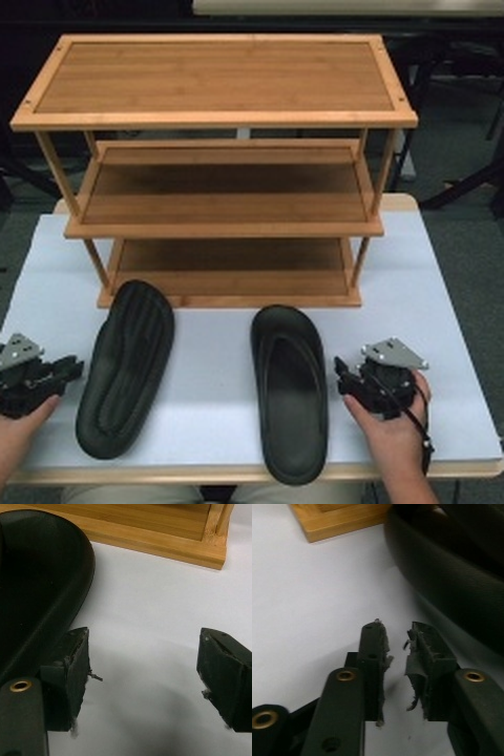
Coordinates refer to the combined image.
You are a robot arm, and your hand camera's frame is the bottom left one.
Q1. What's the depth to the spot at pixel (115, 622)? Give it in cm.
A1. 14.6 centimeters or so.

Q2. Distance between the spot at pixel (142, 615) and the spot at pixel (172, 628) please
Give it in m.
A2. That's roughly 0.021 meters.

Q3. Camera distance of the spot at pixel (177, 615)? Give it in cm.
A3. Somewhere near 15.1 centimeters.

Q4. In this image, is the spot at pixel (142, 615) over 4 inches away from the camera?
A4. Yes.

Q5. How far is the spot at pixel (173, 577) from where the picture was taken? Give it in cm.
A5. Maybe 17.4 centimeters.

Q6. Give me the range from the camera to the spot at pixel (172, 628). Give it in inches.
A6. The spot at pixel (172, 628) sits about 5.7 inches away.

